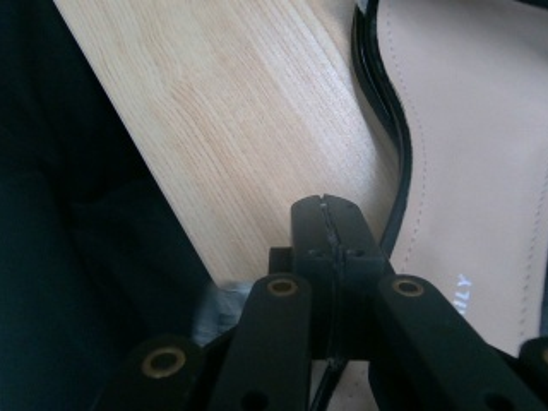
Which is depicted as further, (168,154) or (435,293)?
(168,154)

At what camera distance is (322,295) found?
0.260 feet

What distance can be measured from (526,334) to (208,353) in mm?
107

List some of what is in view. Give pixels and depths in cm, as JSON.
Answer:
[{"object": "tan insole", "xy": [483, 172], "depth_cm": 13.0}]

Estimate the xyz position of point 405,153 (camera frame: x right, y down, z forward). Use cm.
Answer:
(4.5, -1.8, 12.6)

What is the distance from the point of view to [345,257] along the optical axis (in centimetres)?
7.9

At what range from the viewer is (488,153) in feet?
0.43

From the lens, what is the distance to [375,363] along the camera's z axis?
7.5 cm

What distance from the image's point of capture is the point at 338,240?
0.09 meters

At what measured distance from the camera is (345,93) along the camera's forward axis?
153 millimetres

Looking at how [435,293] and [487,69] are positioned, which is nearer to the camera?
[435,293]

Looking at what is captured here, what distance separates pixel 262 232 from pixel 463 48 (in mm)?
110

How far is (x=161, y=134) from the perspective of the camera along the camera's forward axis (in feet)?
0.52

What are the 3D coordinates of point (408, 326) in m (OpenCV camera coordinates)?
(0.022, 0.020, 0.060)

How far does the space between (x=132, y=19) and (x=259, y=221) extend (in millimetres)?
107

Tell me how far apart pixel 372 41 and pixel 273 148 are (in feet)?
0.19

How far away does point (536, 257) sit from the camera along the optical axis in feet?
0.44
